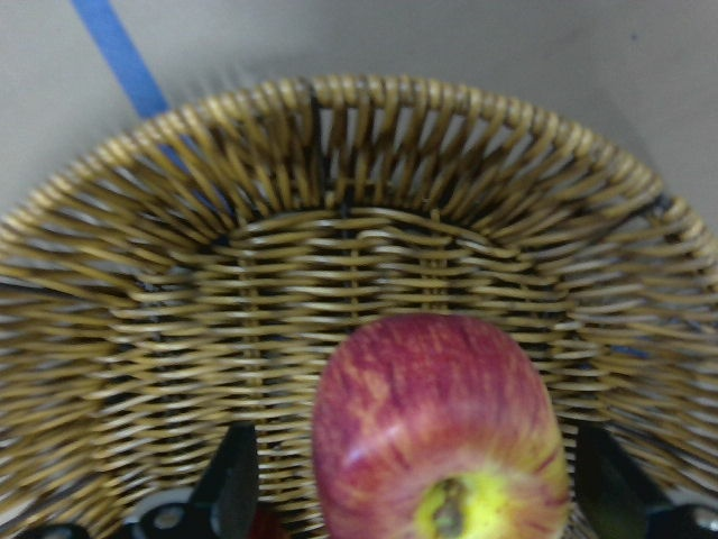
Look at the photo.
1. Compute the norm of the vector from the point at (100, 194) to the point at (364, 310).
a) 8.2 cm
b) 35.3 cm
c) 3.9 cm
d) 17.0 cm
a)
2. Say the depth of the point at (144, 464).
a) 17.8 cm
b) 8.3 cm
a)
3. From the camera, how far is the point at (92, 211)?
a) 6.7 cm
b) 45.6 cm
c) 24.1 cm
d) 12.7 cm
d)
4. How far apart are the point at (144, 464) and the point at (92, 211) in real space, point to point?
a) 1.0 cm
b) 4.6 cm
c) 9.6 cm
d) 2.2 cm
c)
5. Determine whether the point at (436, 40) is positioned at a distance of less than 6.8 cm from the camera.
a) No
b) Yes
a)
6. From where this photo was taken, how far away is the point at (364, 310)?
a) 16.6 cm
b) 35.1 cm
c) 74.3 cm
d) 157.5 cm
a)
